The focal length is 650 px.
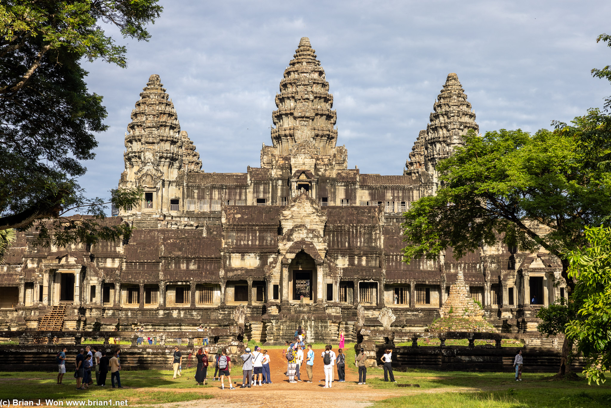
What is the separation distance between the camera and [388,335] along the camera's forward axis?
3528 centimetres

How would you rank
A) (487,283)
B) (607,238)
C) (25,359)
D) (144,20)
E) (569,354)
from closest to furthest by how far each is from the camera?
(607,238), (144,20), (569,354), (25,359), (487,283)

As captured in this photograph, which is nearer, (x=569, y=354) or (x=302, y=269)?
(x=569, y=354)

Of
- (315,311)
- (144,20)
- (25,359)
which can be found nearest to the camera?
(144,20)

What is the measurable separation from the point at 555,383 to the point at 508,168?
369 inches

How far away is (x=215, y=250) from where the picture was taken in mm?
56062

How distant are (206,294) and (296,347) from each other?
27.5 metres

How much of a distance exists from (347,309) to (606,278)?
3355 cm

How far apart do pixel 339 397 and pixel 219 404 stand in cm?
428

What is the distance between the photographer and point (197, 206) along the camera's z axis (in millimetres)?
77188

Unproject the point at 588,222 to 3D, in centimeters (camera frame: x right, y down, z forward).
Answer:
(1219, 79, 2803)

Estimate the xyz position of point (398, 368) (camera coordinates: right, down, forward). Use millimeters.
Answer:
(4577, 8077, 31969)

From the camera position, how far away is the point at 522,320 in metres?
52.6

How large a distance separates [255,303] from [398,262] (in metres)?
12.7

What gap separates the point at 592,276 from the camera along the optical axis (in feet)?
58.3

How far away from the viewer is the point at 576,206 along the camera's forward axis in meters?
27.6

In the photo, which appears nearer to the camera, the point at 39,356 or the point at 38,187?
the point at 38,187

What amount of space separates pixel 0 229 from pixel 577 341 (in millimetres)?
24863

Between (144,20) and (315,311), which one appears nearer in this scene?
(144,20)

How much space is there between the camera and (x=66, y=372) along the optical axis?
31359mm

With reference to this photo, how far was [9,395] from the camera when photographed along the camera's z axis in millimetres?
22500

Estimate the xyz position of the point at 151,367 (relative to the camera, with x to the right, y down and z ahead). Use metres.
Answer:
(-7.66, 8.10, 32.31)

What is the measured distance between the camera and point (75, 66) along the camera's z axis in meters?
23.3
